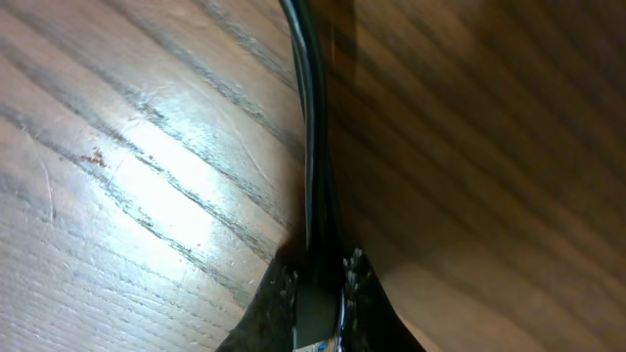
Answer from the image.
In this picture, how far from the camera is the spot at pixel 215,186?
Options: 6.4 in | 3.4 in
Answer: 3.4 in
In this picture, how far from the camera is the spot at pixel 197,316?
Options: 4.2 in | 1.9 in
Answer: 4.2 in
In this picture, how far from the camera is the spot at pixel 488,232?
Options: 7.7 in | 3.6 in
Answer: 3.6 in
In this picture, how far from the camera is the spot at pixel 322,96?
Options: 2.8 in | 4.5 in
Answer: 2.8 in
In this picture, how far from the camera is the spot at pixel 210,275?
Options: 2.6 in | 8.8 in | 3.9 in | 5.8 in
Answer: 3.9 in
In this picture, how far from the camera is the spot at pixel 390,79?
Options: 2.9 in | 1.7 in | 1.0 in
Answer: 2.9 in
